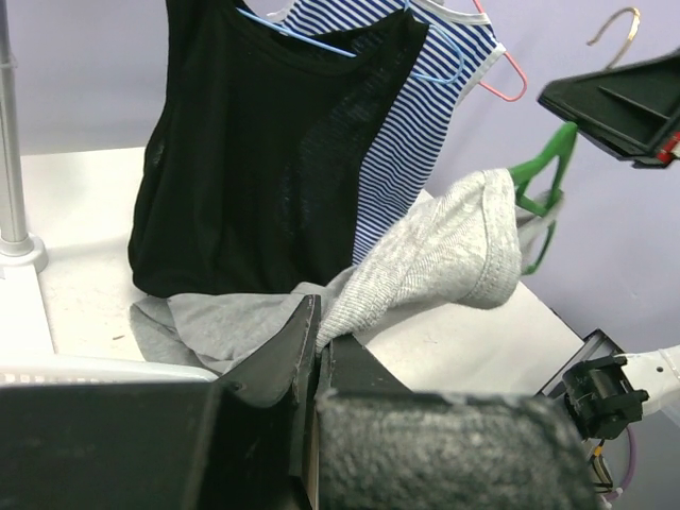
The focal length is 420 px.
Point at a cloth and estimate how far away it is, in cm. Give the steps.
Location: (247, 206)
Edges: (153, 134), (359, 166)
Size in the image = √((359 − 153)² + (166 − 134)²) = 208 px
Real size ≈ 24.5 cm
Depth = focal length × real size / size in the image = 420 × 24.5 / 208 = 49.5 cm
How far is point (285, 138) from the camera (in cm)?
47.8
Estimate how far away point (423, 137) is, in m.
0.619
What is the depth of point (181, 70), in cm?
44.7
